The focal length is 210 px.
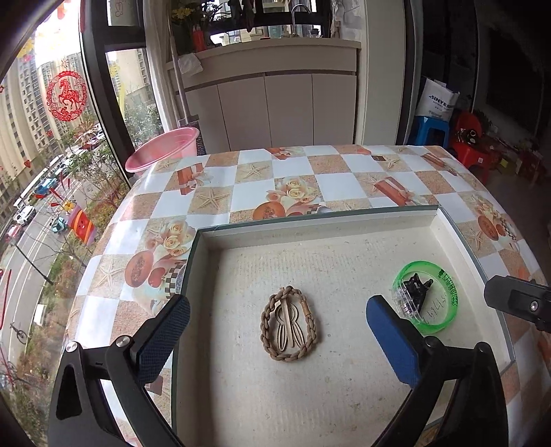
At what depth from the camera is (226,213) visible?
0.907 feet

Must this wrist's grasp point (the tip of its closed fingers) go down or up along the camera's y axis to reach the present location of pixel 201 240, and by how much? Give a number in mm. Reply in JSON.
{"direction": "up", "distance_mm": 29}

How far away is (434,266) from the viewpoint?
6.75 inches

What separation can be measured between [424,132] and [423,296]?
156.1 cm

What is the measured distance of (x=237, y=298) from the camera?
0.191 m

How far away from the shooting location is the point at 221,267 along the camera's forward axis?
0.709 ft

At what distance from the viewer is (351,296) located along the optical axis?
0.593ft

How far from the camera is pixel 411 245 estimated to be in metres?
0.212

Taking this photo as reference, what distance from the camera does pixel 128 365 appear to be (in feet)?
0.164

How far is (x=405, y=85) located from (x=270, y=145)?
102.6 centimetres

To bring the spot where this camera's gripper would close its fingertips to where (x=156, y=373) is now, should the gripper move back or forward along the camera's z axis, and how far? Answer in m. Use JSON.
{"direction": "back", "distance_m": 0.066}

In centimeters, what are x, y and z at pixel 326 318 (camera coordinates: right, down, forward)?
(4.2, 7.2, 16.9)

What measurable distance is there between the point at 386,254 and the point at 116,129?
115.5 centimetres

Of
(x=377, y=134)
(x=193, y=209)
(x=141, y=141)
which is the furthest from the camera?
(x=377, y=134)

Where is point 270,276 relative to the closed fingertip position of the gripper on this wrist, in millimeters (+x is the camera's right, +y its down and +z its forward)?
(-7, 5, 74)

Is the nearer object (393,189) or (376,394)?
(376,394)

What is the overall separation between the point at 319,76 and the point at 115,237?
4.321 feet

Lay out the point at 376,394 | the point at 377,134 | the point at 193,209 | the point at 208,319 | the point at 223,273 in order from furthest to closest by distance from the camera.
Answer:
the point at 377,134 → the point at 193,209 → the point at 223,273 → the point at 208,319 → the point at 376,394

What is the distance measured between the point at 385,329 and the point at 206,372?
5.63 inches

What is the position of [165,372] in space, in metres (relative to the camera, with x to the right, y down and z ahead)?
(-0.099, 0.122, 0.140)

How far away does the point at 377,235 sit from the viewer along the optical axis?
0.746 ft

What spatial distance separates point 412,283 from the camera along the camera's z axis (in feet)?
0.532

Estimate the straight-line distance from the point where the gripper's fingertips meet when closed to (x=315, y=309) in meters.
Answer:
0.064

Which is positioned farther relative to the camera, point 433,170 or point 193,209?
point 433,170

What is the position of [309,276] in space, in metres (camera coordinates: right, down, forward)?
(0.030, 0.039, 0.200)

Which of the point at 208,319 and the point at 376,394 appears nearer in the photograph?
the point at 376,394

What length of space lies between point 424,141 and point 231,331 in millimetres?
1690
